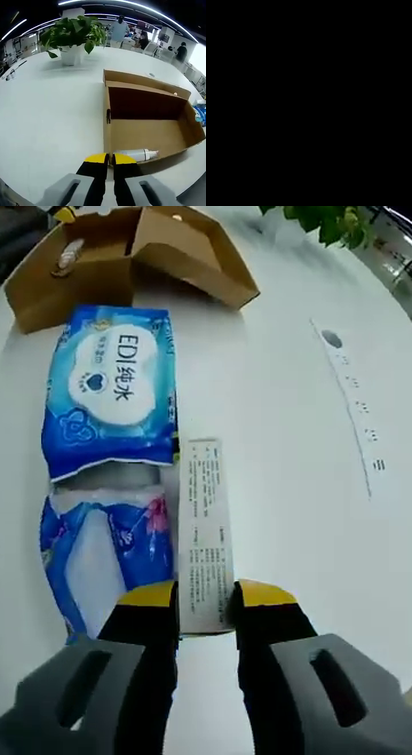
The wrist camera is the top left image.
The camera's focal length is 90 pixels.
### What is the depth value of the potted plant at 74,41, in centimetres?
32.8 cm

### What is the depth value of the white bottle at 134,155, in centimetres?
15.3 cm

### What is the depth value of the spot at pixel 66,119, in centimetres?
23.5 cm

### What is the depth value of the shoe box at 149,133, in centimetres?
20.6 cm

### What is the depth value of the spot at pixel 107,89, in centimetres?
18.2 cm

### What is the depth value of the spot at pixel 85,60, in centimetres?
53.0 cm

